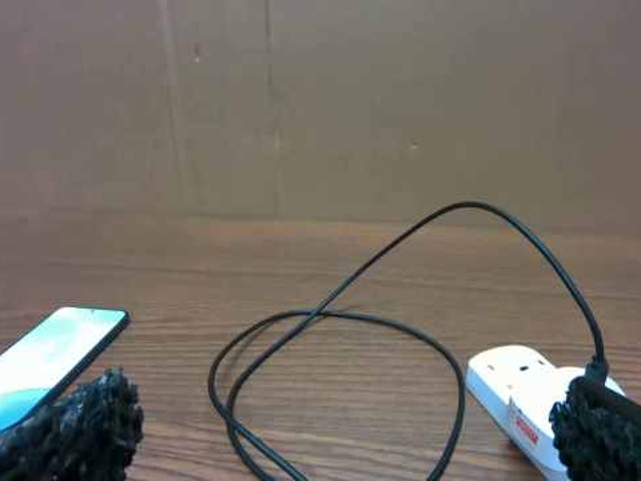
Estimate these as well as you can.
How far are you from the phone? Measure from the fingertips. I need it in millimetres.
367
